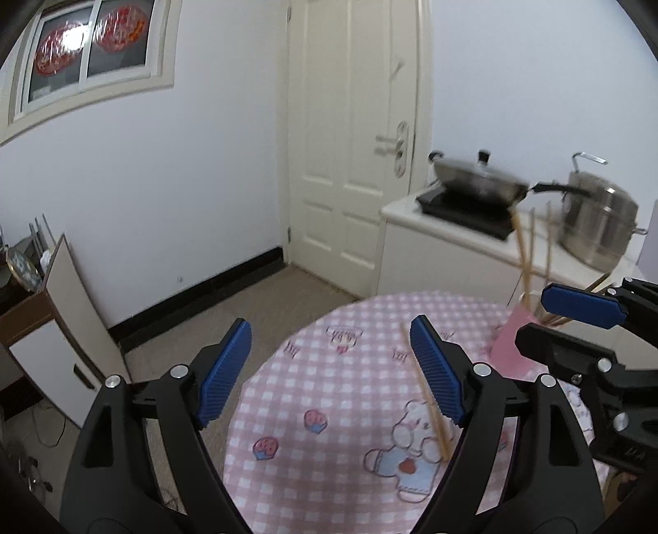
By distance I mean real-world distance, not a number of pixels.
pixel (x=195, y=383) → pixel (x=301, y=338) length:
304 mm
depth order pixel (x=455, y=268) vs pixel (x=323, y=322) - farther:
Pixel (x=455, y=268)
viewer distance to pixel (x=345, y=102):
1121 mm
